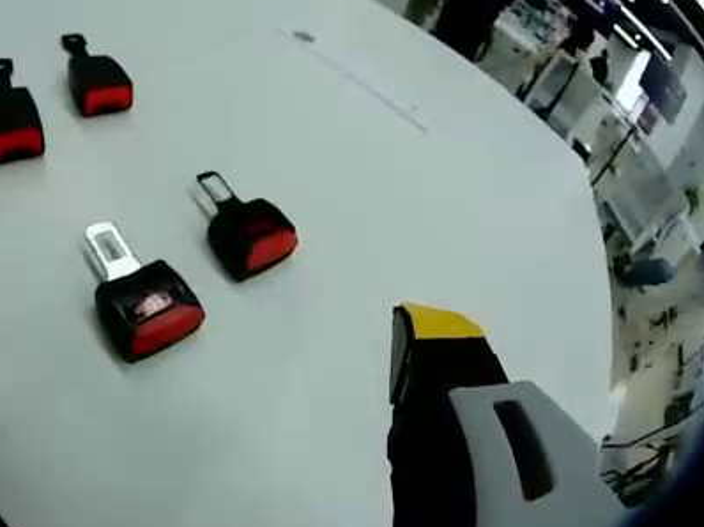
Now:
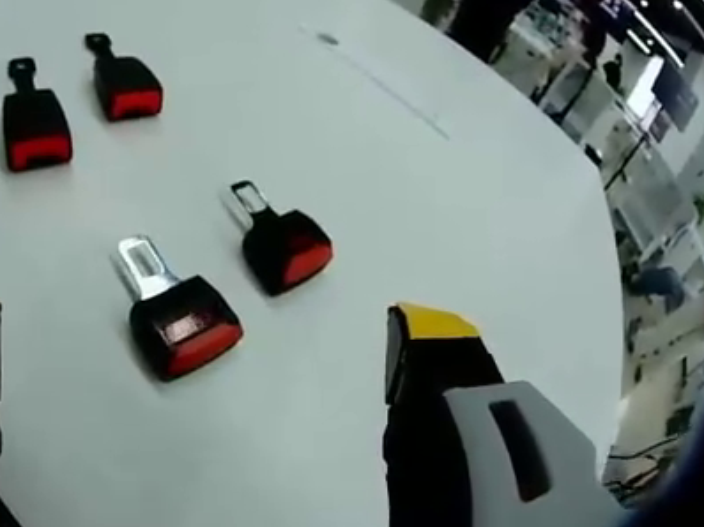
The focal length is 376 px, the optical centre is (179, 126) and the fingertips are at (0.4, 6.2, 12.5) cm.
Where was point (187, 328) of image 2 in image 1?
[149, 310]
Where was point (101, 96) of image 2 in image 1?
[75, 93]
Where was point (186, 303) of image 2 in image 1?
[148, 286]
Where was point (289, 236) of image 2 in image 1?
[250, 221]
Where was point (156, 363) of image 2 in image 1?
[119, 344]
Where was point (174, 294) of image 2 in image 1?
[137, 277]
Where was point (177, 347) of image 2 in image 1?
[139, 328]
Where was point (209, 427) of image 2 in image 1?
[173, 409]
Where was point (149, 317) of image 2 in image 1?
[112, 299]
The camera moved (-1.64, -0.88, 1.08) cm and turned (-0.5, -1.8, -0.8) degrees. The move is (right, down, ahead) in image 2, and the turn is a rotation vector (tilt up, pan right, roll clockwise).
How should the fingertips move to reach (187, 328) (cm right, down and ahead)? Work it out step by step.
Match in image 1: (149, 310)
Lens distortion: too large to triangulate
Depth by eye ≈ 17.6 cm
Right of the camera ≈ 0.4 cm
Down from the camera ≈ 10.6 cm
Offset = (right, down, depth) - fingertips = (0.4, 10.6, 17.6) - (0.4, 6.2, 12.5) = (0.0, 4.4, 5.1) cm
Would closing now pinch that exact spot? no
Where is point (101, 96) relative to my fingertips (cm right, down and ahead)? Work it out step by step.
Match in image 1: (75, 93)
Lens distortion: too large to triangulate
Depth by eye ≈ 33.7 cm
Right of the camera = (x - centre x) × depth / focal length = (101 - 179) × 33.7 / 376 = -7.0 cm
Down from the camera = (y - centre y) × depth / focal length = (96 - 126) × 33.7 / 376 = -2.7 cm
Offset = (right, down, depth) - fingertips = (-7.0, -2.7, 33.7) - (0.4, 6.2, 12.5) = (-7.4, -8.9, 21.2) cm
Would closing now pinch that exact spot? no
